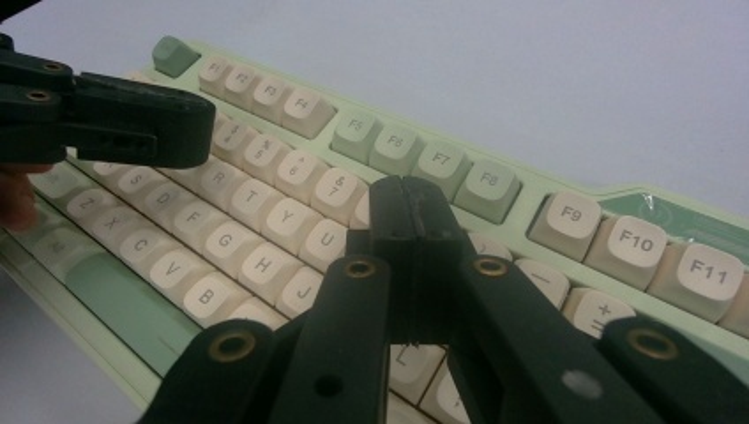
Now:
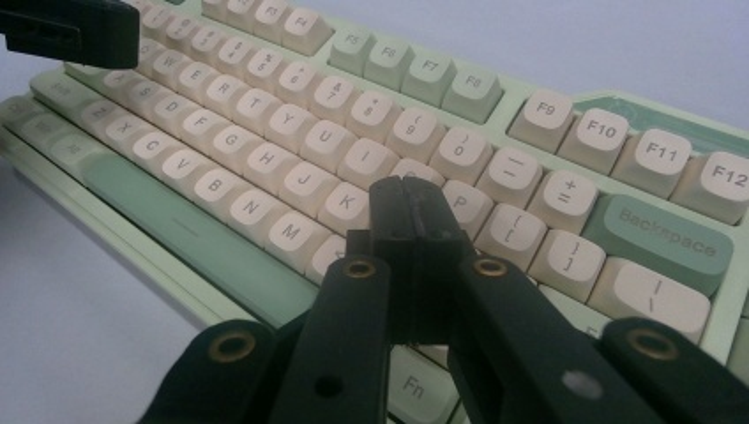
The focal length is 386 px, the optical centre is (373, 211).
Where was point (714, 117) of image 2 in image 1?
out of view
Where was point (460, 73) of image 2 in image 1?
[474, 168]
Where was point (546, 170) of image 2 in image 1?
[574, 283]
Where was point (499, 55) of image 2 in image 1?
[511, 125]
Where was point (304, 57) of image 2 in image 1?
[305, 139]
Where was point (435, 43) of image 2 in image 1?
[443, 111]
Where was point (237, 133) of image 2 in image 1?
[232, 232]
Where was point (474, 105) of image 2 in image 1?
[490, 204]
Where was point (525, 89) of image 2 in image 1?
[545, 183]
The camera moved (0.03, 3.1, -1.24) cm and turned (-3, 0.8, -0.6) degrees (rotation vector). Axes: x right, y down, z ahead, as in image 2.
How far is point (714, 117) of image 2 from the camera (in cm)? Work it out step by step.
In image 1: out of view, so can't triangulate
Depth: about 17.5 cm
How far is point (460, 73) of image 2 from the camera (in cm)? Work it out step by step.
In image 1: (474, 168)
Lens distortion: small
With the camera's turn undone = (474, 168) rotated by (3, -0.8, 0.6) degrees = (470, 149)
Parallax in y = 149 - 73 = 76 px
Pixels from centre = 149 - 211 = -62 px
Depth = (focal length * move down - pixels from centre * move ahead) / parallax = (386 * 3.1 - (-62) * (-1.24)) / 76 = (1196.6 - 76.88) / 76 = 1119.72 / 76 = 14.7 cm
